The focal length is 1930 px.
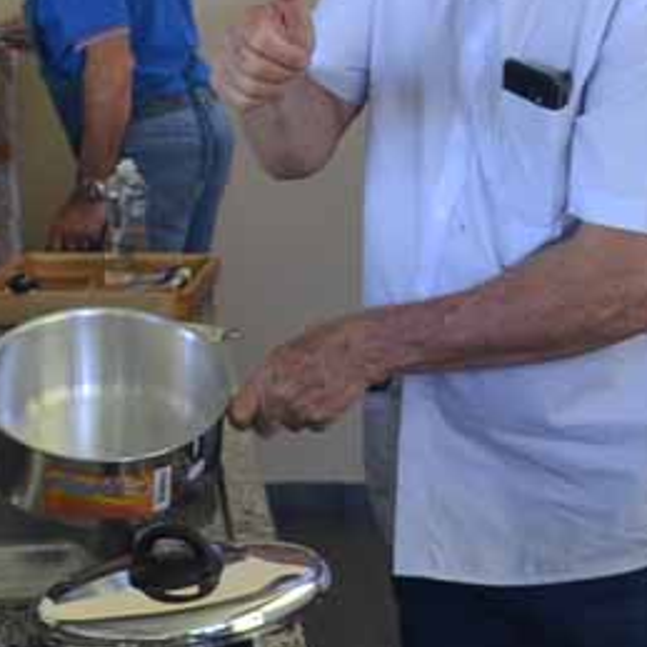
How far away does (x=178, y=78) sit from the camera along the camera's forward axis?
13.7ft

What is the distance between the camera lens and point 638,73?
1.74 meters

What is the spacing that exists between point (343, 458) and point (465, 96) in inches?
124

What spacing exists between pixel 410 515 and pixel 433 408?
11 centimetres

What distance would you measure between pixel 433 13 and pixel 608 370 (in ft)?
1.34

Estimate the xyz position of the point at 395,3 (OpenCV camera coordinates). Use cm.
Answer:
(8, -33, 199)

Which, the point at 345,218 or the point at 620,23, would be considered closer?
the point at 620,23

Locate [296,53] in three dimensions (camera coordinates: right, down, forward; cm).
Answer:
(-3, -25, 177)

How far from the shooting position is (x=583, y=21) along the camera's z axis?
179cm

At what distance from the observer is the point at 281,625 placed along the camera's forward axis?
1.67m

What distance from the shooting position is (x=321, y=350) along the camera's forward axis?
1.75m

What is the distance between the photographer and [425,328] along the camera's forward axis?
1762mm

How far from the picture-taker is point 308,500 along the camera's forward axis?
4.98 meters

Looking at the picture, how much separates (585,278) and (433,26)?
0.36 m

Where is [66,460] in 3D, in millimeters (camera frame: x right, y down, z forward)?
(-216, 115, 1642)

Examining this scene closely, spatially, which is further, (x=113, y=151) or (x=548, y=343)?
(x=113, y=151)

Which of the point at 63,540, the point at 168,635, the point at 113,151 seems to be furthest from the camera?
the point at 113,151

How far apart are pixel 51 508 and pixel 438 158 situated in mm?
536

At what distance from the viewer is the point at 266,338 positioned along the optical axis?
193 inches

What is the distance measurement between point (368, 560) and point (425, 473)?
8.90 ft

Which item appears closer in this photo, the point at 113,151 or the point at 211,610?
the point at 211,610

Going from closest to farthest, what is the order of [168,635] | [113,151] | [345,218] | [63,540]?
[168,635], [63,540], [113,151], [345,218]

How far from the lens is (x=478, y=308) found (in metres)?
1.75
